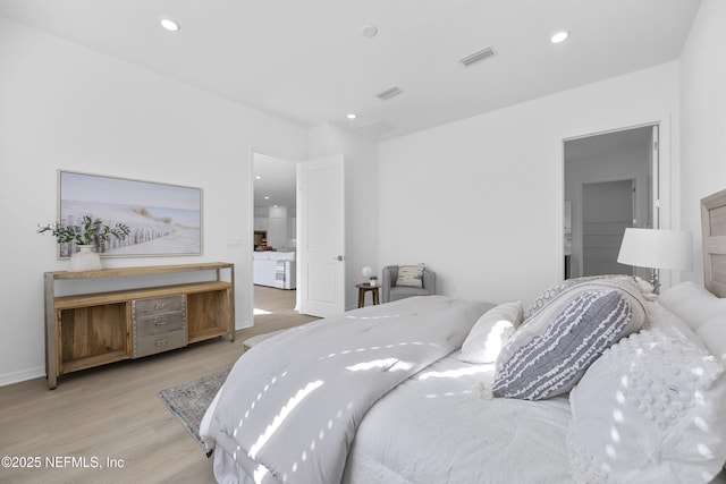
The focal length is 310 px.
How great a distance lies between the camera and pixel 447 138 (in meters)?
4.54

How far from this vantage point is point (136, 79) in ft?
10.2

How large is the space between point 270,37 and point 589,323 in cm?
303

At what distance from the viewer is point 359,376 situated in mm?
1112

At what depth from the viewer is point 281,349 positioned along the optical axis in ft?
4.65

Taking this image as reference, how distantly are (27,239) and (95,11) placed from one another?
75.7 inches

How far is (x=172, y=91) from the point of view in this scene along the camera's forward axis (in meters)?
3.37

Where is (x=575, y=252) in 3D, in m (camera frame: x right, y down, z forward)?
(3.86, 0.19, 5.55)

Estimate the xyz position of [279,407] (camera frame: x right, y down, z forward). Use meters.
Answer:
(-0.32, 0.63, 1.17)

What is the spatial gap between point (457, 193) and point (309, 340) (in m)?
3.60

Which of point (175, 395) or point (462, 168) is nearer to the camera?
point (175, 395)

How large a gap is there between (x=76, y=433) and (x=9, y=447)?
291mm

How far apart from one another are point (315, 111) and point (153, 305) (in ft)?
9.82

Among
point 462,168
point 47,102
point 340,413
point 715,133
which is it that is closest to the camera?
point 340,413

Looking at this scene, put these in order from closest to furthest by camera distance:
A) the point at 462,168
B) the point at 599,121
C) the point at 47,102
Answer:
the point at 47,102 → the point at 599,121 → the point at 462,168

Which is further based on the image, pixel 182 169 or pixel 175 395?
pixel 182 169

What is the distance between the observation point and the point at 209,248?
3680 millimetres

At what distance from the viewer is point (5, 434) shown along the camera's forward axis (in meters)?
1.83

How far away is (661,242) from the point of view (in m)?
2.06

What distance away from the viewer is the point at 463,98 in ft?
12.2

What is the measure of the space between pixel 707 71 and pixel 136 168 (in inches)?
190

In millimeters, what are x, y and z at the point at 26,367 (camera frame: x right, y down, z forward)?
(-2821, 1056, 2566)
